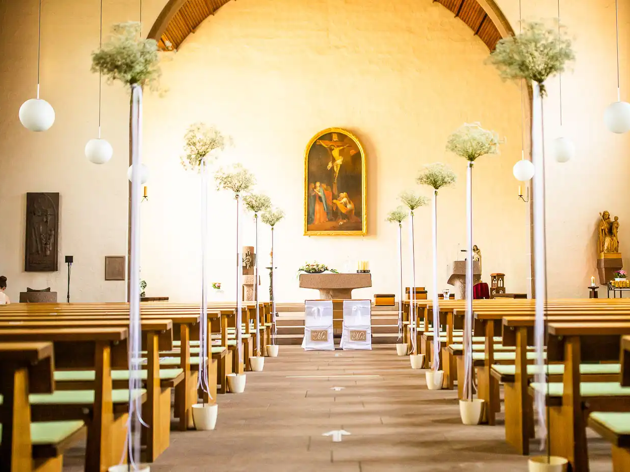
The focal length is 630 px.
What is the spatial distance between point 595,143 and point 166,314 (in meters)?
8.54

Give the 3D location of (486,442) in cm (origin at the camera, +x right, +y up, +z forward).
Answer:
(93, -112, 338)

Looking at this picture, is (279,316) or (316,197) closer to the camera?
(279,316)

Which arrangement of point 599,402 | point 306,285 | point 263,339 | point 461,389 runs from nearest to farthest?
point 599,402 → point 461,389 → point 263,339 → point 306,285

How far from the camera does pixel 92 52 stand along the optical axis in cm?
335

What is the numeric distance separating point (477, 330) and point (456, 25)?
10.3m

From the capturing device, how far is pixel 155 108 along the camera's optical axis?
12945 millimetres

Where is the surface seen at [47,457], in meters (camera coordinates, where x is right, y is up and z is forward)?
(-0.84, -0.70, 1.99)

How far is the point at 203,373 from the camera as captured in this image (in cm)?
387

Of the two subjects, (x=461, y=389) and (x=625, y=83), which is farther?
(x=625, y=83)

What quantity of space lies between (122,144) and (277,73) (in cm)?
427

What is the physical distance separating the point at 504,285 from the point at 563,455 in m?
10.1

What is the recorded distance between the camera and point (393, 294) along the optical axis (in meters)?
12.0

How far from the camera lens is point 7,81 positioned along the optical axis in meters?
10.2

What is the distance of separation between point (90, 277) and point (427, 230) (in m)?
6.43

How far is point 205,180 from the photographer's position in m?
4.59

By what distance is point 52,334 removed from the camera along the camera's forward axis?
2.31 m

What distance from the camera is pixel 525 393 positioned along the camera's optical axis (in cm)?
315

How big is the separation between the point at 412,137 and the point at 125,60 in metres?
10.3

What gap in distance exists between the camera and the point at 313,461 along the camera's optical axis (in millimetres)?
3051

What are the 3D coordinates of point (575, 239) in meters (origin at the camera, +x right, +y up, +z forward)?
(4.19, -0.06, 10.06)

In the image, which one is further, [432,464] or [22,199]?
[22,199]

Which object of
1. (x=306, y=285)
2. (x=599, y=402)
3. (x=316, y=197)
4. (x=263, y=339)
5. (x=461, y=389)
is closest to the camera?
(x=599, y=402)
